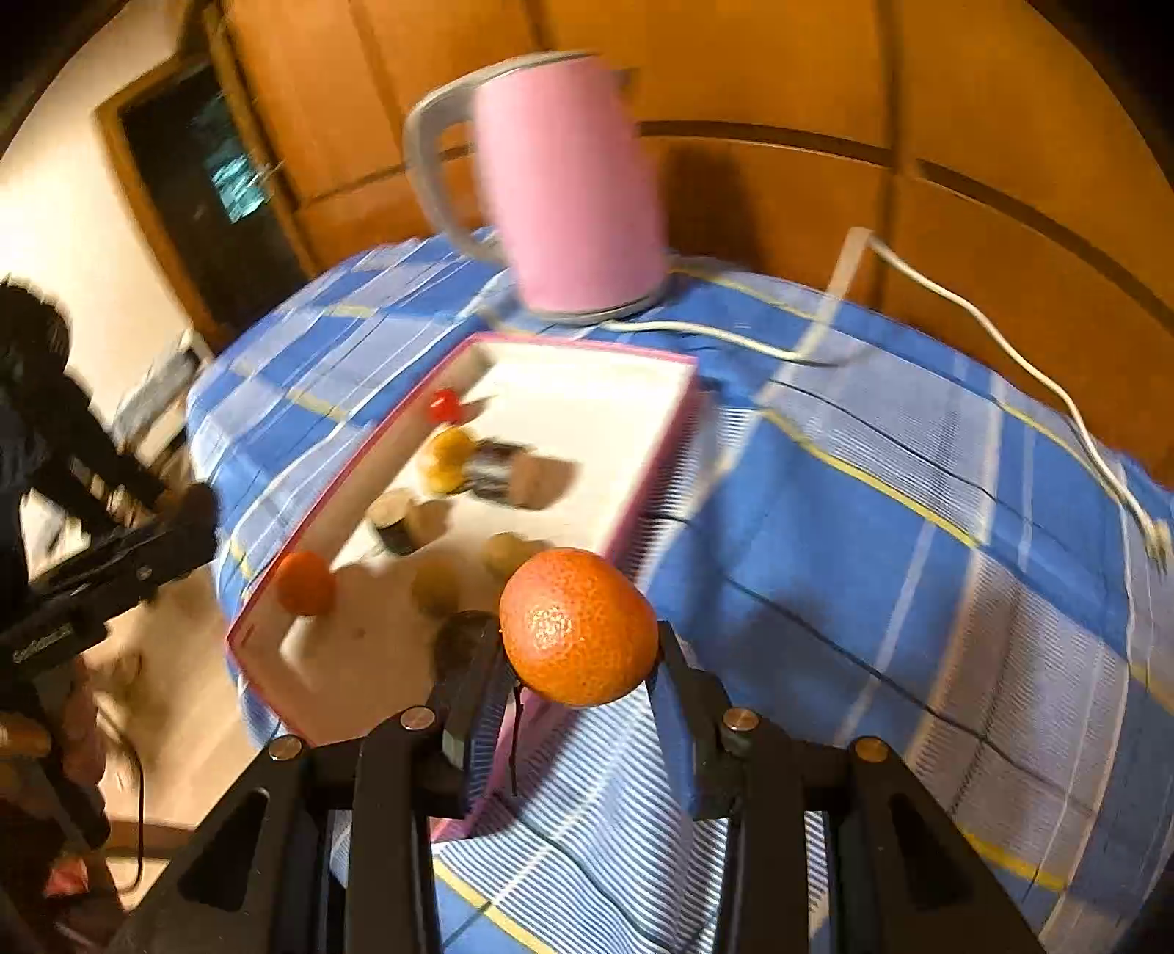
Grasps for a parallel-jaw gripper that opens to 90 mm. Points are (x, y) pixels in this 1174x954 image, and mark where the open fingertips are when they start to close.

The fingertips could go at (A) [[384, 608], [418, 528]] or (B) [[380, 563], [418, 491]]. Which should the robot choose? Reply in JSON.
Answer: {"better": "B", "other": "finger_hits_object"}

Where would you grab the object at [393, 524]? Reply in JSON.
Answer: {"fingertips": [[367, 553], [434, 495]]}

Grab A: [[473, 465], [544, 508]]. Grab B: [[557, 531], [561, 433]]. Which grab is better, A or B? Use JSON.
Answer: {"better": "A", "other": "misses"}

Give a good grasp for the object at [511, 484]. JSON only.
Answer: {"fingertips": [[492, 543], [519, 438]]}

